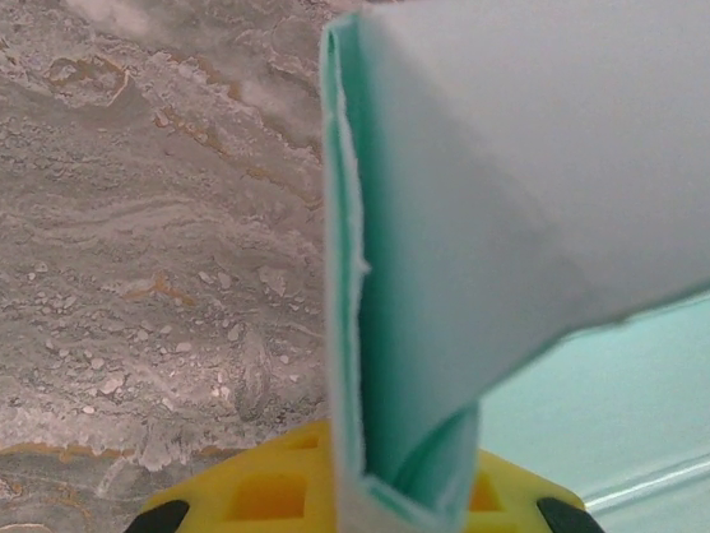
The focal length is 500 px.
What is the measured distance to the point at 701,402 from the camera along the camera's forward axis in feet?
0.407

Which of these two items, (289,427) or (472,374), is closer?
(472,374)

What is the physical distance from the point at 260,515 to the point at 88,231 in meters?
0.115

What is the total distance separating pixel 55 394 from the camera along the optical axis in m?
0.143

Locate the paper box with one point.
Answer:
(551, 184)

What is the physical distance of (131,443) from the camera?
0.486 ft

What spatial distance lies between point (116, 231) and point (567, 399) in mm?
133

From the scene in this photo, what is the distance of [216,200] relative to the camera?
16.1 centimetres

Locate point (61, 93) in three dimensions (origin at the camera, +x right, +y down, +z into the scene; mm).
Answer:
(-89, -53, 150)

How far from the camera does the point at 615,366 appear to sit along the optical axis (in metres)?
0.115

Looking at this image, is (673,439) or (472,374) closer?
(472,374)

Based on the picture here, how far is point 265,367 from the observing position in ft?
0.530

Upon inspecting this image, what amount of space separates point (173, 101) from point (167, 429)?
103mm

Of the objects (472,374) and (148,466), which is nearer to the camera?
(472,374)

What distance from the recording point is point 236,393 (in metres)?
0.158

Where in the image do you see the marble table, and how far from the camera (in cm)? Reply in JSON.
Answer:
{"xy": [130, 235], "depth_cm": 15.3}

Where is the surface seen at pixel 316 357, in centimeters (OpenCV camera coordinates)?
(-1.3, 3.0, 16.6)

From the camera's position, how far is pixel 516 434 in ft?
0.366

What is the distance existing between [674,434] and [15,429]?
0.176 m
